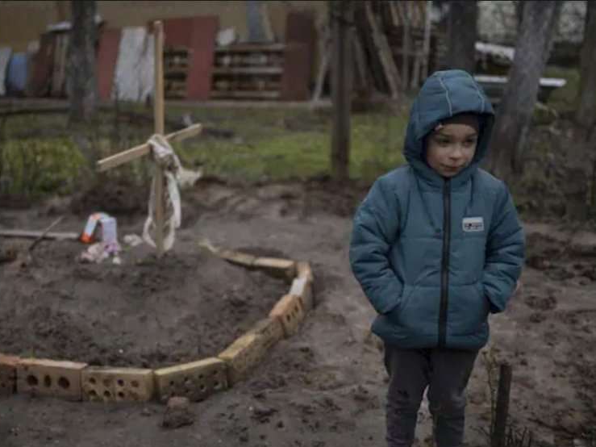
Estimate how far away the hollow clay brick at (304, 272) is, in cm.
524.6
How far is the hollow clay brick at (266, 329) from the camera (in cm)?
440.2
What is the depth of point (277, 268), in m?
5.355
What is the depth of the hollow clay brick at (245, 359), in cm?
410.4
